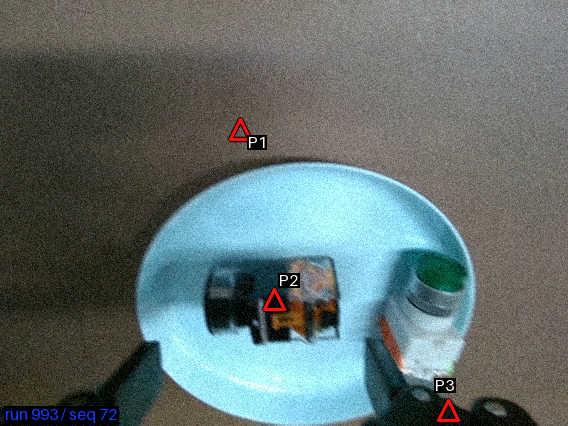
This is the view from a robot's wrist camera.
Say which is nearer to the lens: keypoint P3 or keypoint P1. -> keypoint P3
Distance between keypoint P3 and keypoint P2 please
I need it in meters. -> 0.084
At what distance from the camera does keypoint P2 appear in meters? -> 0.163
